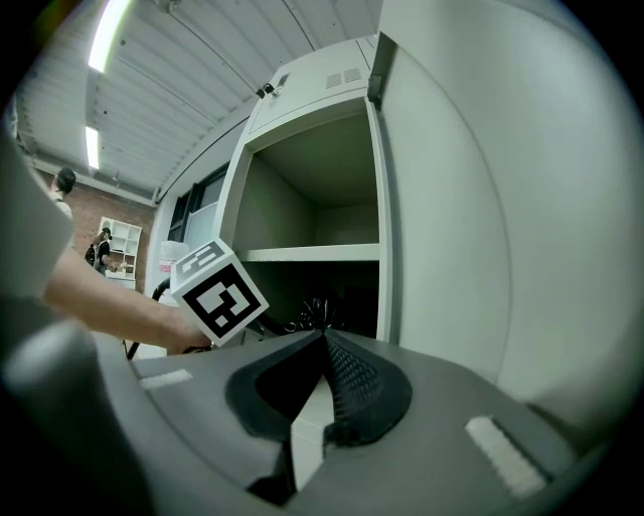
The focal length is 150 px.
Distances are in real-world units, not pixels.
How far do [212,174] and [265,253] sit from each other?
2.665m

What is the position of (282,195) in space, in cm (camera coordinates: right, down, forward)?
(-10.9, -16.3, 37.8)

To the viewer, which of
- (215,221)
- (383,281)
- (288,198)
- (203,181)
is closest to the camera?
(383,281)

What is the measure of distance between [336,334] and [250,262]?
23.1 centimetres

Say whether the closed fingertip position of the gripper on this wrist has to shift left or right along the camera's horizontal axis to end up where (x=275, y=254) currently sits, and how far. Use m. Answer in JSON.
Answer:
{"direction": "left", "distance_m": 0.070}

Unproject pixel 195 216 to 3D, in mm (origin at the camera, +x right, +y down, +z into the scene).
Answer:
(-2029, -641, 1954)

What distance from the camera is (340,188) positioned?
42.9 cm

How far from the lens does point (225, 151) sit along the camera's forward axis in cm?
155.1

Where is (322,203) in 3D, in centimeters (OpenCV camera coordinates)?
(-0.4, -19.5, 53.7)

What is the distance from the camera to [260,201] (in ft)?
0.995

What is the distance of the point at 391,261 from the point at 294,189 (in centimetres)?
40.2

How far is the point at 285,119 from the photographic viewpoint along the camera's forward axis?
0.205m

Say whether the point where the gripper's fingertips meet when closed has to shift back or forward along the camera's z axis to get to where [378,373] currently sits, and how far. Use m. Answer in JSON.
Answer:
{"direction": "back", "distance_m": 0.053}

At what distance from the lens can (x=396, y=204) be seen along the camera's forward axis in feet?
0.393

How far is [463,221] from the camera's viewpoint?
75 millimetres

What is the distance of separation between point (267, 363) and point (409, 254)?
11.4cm

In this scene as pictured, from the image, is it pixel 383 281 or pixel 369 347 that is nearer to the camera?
pixel 369 347

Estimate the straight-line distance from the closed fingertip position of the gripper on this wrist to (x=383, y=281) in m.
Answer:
0.065

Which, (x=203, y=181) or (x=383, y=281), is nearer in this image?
(x=383, y=281)

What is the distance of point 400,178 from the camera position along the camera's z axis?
0.380 ft

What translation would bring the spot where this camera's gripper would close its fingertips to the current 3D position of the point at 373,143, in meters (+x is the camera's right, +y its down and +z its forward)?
(0.060, -0.173, 0.029)

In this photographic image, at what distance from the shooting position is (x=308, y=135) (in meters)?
0.224

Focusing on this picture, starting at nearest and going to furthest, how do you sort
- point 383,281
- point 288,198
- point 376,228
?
point 383,281, point 288,198, point 376,228

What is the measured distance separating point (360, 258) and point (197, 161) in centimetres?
279.1

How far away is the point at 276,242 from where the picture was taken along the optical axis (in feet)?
1.195

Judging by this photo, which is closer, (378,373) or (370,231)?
(378,373)

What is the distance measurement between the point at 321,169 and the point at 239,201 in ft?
0.659
